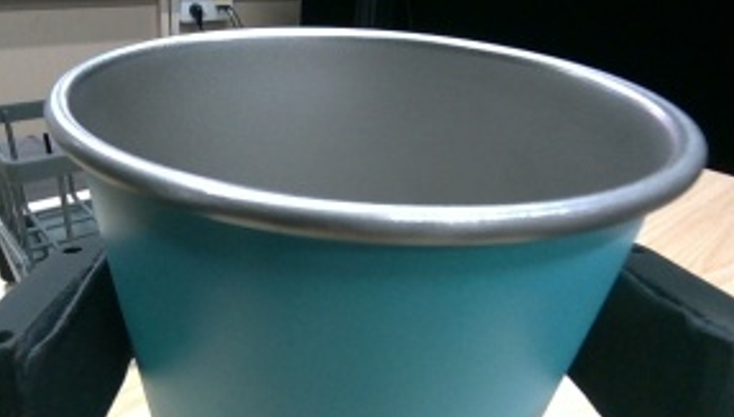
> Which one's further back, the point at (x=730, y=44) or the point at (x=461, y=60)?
the point at (x=730, y=44)
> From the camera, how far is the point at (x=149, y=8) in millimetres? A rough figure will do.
1541 mm
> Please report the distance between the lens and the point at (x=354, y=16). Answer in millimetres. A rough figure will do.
1561 mm
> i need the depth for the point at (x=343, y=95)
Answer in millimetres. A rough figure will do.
133 mm
